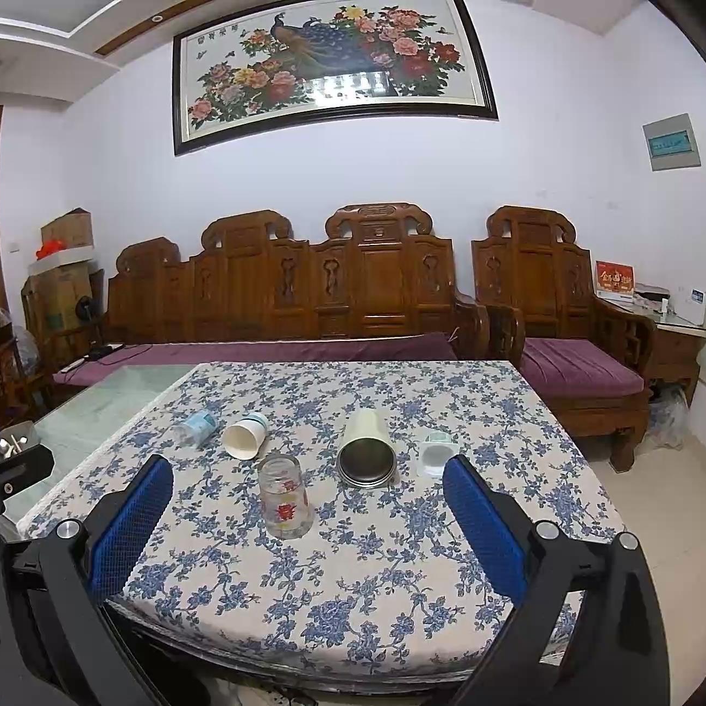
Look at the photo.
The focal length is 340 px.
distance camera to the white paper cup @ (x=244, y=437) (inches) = 22.8
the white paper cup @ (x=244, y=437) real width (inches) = 2.7
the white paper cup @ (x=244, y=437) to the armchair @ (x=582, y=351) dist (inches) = 55.9
